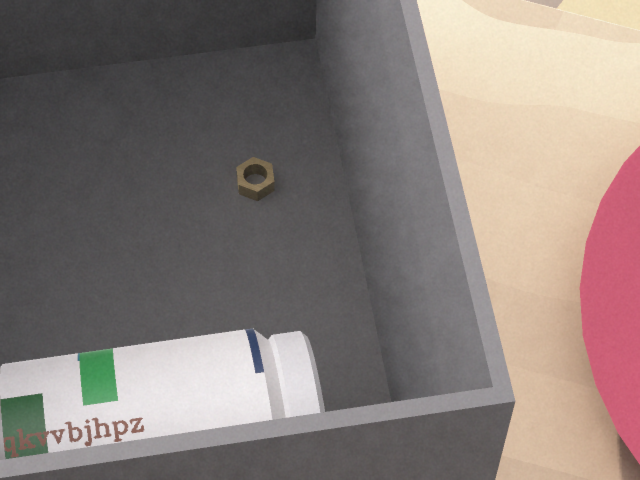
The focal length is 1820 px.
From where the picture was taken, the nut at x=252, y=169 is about 81.4 centimeters away.
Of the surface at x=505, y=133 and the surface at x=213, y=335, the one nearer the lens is the surface at x=213, y=335.
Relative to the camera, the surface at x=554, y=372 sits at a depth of 77.4 centimeters.
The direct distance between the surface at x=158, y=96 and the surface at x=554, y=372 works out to 22.3 centimeters.
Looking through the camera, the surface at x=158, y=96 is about 83.8 centimeters away.
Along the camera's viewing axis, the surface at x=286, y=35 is 85.0 centimeters out.
